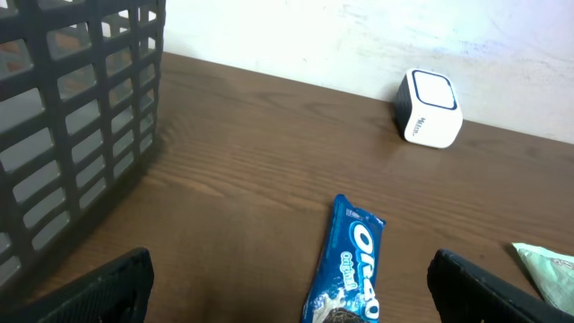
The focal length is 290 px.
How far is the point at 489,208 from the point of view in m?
0.39

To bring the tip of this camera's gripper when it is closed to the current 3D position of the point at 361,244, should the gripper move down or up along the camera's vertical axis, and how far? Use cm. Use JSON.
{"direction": "down", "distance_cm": 4.0}

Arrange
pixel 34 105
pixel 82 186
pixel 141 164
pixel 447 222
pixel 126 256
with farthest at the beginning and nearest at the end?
pixel 447 222, pixel 141 164, pixel 82 186, pixel 34 105, pixel 126 256

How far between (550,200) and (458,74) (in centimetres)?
27.2

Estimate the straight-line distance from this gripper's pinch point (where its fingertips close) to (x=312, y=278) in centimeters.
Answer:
17.7

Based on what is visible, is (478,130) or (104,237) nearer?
(104,237)

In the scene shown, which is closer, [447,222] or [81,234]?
[81,234]

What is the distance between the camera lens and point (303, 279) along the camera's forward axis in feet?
0.83

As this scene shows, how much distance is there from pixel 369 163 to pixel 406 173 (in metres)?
0.06

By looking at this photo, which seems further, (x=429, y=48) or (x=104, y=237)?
(x=429, y=48)

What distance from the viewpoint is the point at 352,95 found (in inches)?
23.33

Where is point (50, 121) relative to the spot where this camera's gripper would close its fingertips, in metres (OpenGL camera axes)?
(-0.124, 0.055, -0.056)

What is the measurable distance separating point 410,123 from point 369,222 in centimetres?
24.4

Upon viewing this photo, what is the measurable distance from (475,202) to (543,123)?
0.39m

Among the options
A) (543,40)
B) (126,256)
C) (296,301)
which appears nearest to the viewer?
(126,256)

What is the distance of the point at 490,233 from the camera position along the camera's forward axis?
0.35 m

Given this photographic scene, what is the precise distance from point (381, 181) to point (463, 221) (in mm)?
108

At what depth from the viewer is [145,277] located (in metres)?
0.10

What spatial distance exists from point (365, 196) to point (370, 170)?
0.06m

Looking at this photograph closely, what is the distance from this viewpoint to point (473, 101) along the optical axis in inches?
23.51

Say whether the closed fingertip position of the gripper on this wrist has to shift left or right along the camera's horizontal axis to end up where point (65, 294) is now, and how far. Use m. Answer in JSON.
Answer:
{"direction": "left", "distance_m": 0.050}

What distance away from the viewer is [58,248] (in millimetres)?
228

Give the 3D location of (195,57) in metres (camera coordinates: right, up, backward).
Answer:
(-0.189, 0.207, -0.579)

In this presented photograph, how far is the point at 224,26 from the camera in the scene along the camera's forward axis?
1.776 feet

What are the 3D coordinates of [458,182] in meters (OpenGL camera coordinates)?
(0.247, -0.030, -0.423)

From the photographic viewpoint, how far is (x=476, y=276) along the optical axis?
0.07m

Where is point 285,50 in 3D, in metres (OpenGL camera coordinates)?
(-0.008, 0.214, -0.561)
